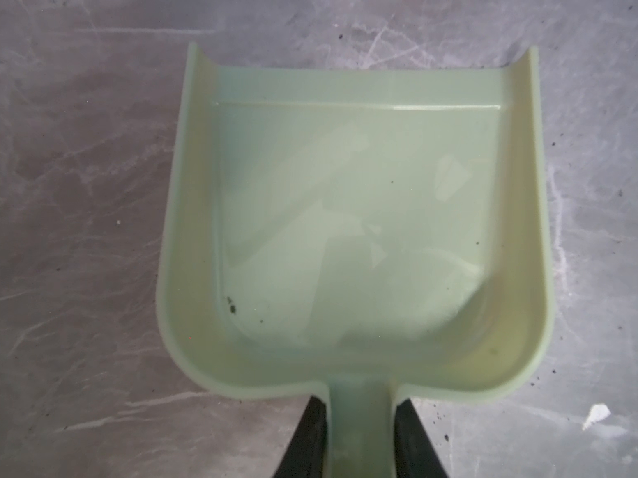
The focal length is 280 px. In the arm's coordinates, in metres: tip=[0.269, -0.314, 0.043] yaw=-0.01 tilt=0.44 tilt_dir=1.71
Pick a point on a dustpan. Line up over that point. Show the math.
Dustpan: pixel (354, 269)
Going straight down, the gripper lands at: (357, 400)
Error right in the image ≈ -0.002 m
Error up in the image ≈ 0.040 m
Image right, in the arm's axes = (cos(yaw), sin(yaw)) = (cos(-0.01), sin(-0.01)) = (1.000, -0.010)
Image up, in the arm's axes = (-sin(yaw), cos(yaw)) = (0.010, 1.000)
Move = error right · image right + error up · image up = -0.002 · (1.000, -0.010) + 0.040 · (0.010, 1.000) = (-0.002, 0.040) m
New position = tip + move = (0.269, -0.314) + (-0.002, 0.040) = (0.267, -0.274) m
Length of the move = √((-0.002)² + 0.040²) = 0.040 m
Lined up to begin with (within 0.02 m)? 0.040 ≥ 0.02, so no
